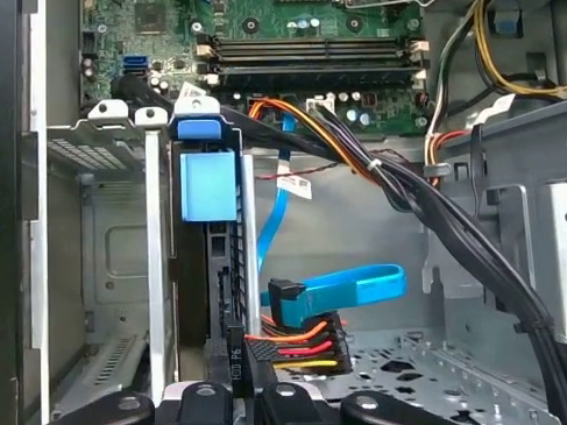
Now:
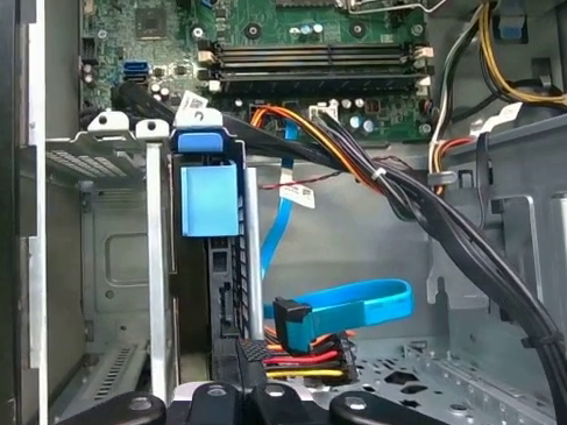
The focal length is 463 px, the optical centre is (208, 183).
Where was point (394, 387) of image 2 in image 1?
[390, 375]
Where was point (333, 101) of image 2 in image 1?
[330, 94]
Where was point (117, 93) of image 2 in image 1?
[116, 87]
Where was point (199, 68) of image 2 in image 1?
[198, 62]
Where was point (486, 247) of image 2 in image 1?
[479, 236]
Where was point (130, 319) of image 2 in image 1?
[130, 310]
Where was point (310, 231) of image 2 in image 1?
[307, 222]
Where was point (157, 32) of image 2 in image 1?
[157, 26]
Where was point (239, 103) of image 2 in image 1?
[237, 96]
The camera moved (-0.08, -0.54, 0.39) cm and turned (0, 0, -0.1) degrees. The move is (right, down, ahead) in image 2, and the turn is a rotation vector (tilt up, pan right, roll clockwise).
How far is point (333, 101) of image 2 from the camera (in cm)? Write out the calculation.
Match in image 1: (330, 94)
Lens distortion: small
With the camera's turn undone = (330, 94) rotated by (0, 0, 0.1) degrees = (330, 94)
Parallax in y = 94 − 101 = -7 px, too small to triangulate
Depth by eye ≈ 31.2 cm
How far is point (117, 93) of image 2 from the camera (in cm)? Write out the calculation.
Match in image 1: (116, 87)
Lens distortion: small
With the camera's turn undone = (116, 87) rotated by (0, 0, 0.1) degrees = (116, 87)
Parallax in y = 87 − 93 = -6 px, too small to triangulate
Depth by eye ≈ 28.5 cm
